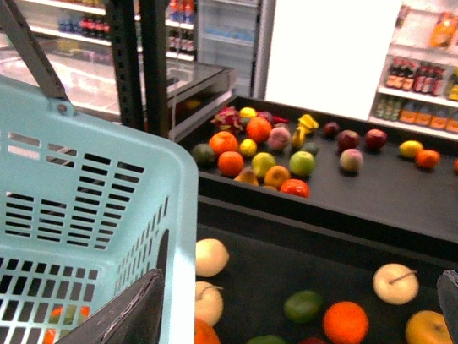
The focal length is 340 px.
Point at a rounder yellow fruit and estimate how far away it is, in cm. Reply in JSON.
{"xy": [211, 251], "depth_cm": 68.9}
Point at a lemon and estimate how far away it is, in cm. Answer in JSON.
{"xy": [410, 148], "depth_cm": 136.1}
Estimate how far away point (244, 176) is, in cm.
100.4
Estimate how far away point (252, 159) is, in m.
1.200
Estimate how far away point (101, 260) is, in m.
0.409
